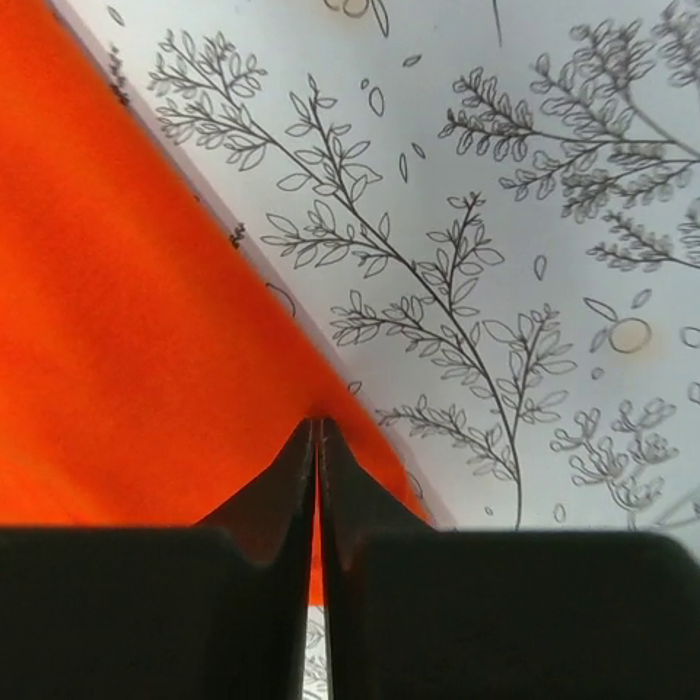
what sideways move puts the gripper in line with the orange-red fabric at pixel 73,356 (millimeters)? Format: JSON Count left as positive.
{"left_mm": 66}

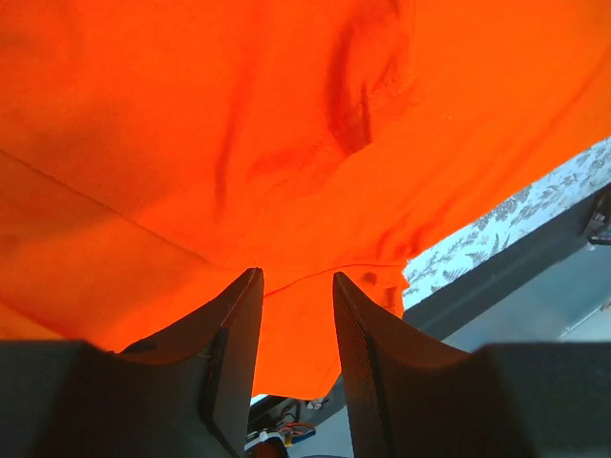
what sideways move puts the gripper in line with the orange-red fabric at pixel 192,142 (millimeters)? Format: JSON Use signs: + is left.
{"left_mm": 46}

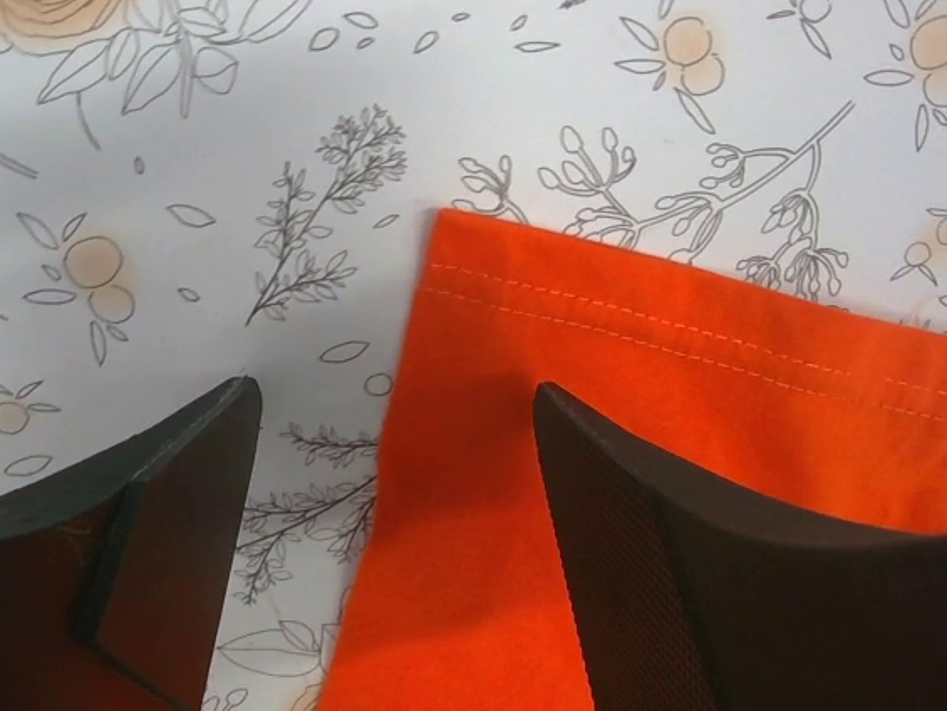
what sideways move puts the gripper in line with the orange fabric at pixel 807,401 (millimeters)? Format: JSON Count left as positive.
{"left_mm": -102}

